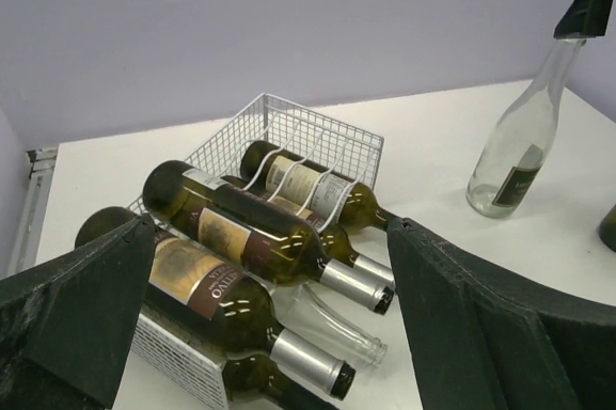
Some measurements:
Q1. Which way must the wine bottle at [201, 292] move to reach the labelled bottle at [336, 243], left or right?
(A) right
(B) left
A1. A

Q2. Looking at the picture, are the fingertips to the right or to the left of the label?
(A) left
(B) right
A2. B

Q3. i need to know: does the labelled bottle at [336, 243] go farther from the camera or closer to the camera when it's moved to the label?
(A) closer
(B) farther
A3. A

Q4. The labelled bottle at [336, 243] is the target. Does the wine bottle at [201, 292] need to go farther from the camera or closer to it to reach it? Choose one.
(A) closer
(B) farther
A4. B

